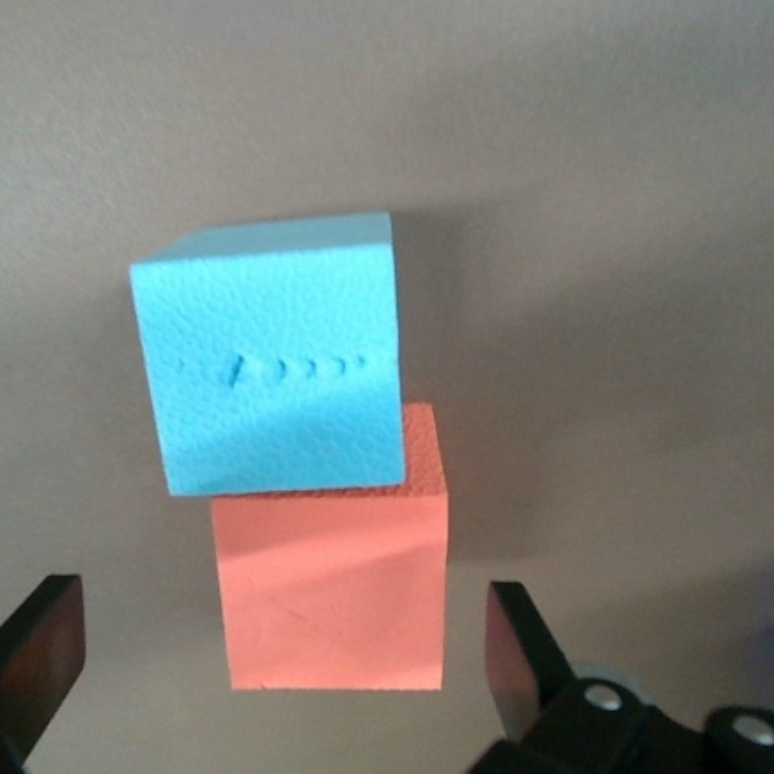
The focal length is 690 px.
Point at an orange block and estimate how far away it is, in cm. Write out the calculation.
Position in the image: (330, 574)
Edge pixels: (216, 546), (445, 546)
Apparent span = 445 - 216 = 229 px
True span: about 5.9 cm
Depth = focal length * true span / apparent span = 690 * 5.9 / 229 = 17.8 cm
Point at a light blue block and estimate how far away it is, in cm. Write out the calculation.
Position in the image: (266, 321)
Edge pixels: (146, 365), (397, 347)
Apparent span = sqrt((397 - 146)^2 + (365 - 347)^2) = 252 px
True span: about 5.9 cm
Depth = focal length * true span / apparent span = 690 * 5.9 / 252 = 16.2 cm
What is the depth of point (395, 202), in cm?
20.5
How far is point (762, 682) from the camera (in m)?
0.25
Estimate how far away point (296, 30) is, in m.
0.19
